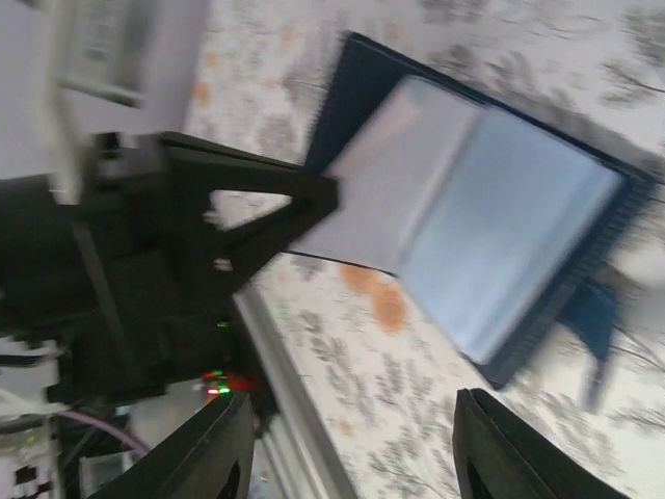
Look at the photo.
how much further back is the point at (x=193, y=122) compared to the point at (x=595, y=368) 36.2 cm
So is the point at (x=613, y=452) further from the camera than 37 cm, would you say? nope
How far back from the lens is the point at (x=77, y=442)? 286.6 cm
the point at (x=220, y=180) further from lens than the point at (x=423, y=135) nope
